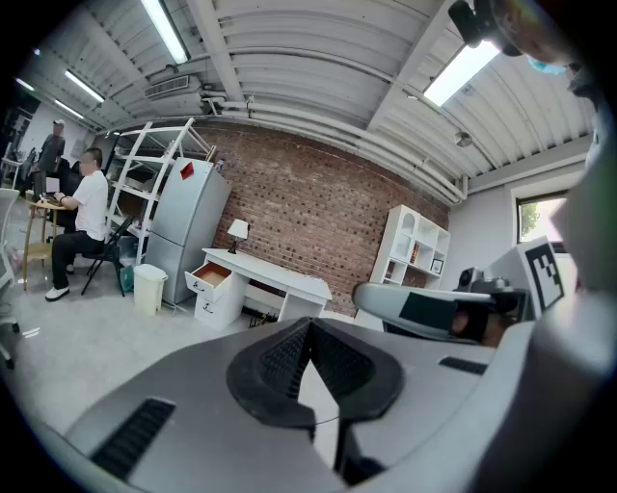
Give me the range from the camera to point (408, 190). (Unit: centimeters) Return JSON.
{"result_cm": 191.2}
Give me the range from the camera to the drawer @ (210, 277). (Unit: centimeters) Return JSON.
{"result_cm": 122.4}
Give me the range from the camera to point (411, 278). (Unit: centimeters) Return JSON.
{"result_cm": 183.8}
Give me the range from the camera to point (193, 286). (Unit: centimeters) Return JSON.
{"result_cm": 102.0}
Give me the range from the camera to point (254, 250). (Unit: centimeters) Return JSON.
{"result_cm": 180.6}
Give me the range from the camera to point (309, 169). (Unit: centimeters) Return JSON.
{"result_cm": 185.1}
